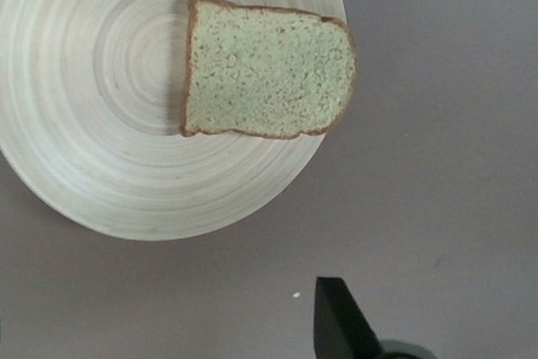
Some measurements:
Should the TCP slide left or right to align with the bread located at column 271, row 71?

right

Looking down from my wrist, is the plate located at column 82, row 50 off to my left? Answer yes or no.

yes

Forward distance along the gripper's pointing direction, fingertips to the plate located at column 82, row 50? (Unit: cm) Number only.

28.1

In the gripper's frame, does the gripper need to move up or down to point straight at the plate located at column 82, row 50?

up

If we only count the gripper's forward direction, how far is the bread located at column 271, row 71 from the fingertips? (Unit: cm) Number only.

29.8

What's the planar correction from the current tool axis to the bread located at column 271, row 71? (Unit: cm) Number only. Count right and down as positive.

7.8, -6.6

